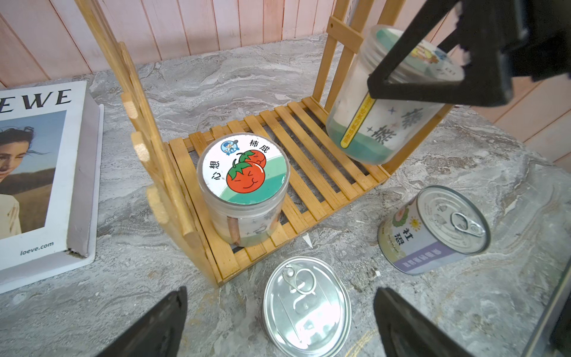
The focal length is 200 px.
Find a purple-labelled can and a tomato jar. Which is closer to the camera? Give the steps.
Purple-labelled can: pixel (437, 231), depth ≈ 19.9 cm
Tomato jar: pixel (242, 169), depth ≈ 17.7 cm
Compare the depths: 17.7 < 19.9
Answer: tomato jar
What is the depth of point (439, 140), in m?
0.41
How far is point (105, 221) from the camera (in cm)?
24.5
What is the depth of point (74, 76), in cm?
37.8
